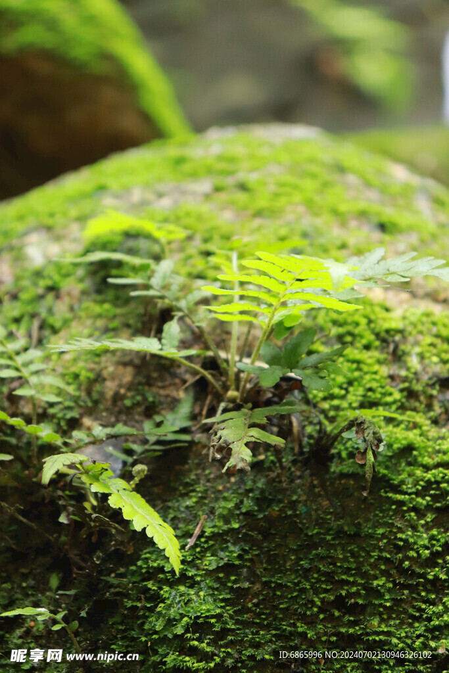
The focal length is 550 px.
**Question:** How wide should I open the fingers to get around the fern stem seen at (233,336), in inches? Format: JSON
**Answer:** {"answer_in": 0.1}

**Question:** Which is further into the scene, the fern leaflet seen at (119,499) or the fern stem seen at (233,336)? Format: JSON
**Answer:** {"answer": "fern stem"}

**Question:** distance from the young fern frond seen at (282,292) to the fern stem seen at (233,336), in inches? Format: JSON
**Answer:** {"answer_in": 2.2}

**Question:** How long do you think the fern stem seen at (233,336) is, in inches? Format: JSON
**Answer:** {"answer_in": 2.3}

